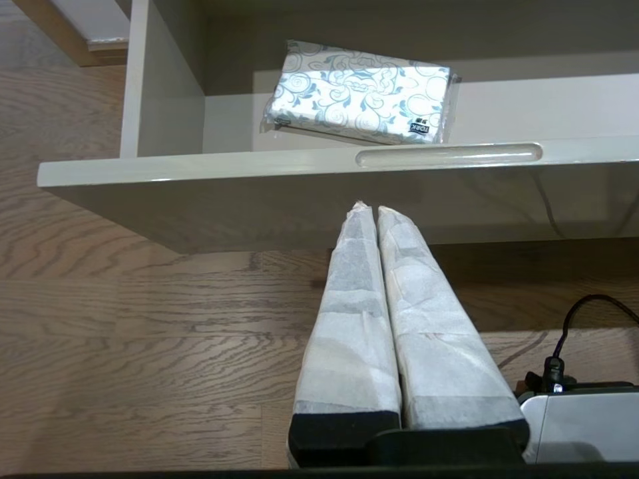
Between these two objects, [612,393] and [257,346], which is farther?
[257,346]

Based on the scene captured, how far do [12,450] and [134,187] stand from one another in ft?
2.727

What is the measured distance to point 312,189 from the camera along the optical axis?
31.5 centimetres

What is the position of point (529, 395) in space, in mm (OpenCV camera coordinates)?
(290, 215, 575)

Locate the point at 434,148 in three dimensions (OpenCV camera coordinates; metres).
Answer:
(0.078, -0.061, 0.287)

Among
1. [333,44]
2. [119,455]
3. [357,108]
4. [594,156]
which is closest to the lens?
[594,156]

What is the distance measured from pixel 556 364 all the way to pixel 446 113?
395 millimetres

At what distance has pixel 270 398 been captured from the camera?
830mm

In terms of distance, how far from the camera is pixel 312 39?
1.810 ft

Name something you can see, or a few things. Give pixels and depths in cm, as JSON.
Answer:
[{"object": "wooden floor", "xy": [76, 299], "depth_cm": 90.5}]

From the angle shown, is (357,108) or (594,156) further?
(357,108)

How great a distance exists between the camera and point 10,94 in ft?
3.438

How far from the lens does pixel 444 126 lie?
0.502m

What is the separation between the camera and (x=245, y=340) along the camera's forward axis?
860 millimetres

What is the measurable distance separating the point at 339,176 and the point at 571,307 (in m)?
0.736

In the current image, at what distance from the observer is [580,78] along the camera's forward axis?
0.508 m

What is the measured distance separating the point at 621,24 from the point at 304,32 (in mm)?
394

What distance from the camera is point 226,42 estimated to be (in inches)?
22.17
